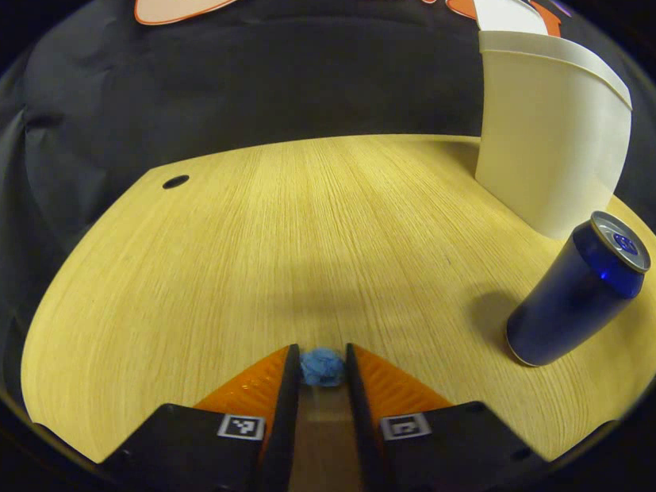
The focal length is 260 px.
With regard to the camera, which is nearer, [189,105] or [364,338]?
[364,338]

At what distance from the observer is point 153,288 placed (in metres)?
0.208

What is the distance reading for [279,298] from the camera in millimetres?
198

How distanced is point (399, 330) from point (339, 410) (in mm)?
78

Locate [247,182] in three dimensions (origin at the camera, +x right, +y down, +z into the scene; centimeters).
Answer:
(-12.4, -11.2, 36.8)

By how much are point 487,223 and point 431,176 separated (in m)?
0.132

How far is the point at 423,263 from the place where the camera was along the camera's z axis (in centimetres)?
21.8

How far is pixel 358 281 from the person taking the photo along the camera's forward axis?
208 millimetres

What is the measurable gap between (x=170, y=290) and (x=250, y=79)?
434mm

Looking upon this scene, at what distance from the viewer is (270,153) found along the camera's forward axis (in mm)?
457

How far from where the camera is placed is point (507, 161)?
25.4 centimetres

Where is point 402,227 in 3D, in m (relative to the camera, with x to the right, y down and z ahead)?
(0.079, -0.022, 0.259)

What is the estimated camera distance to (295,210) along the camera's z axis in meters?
0.294

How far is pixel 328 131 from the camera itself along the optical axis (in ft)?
1.631

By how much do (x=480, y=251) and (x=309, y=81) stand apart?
1.449ft

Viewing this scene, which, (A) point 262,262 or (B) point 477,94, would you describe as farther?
(B) point 477,94

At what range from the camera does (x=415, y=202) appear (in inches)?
11.59

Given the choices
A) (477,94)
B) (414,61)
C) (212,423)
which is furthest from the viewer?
(477,94)

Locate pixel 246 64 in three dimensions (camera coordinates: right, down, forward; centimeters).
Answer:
(-14.8, -38.0, 33.6)

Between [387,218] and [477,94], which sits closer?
[387,218]

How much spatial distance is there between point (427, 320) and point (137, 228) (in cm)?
38.3

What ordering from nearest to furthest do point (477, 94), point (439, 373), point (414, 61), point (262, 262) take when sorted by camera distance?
1. point (439, 373)
2. point (262, 262)
3. point (414, 61)
4. point (477, 94)

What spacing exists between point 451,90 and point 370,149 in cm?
26.7
